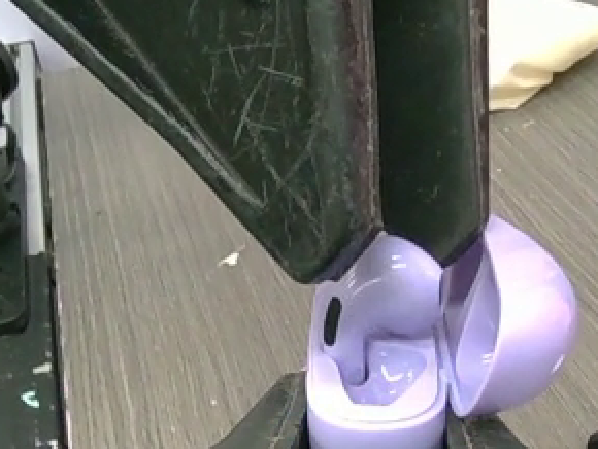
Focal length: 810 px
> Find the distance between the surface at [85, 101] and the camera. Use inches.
26.5
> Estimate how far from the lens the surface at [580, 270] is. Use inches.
17.4
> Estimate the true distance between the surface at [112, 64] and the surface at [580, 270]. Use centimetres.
37.7
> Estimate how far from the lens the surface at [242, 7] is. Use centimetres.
10.9
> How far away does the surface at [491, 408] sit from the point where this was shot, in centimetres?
11.0
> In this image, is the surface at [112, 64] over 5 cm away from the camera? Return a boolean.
true
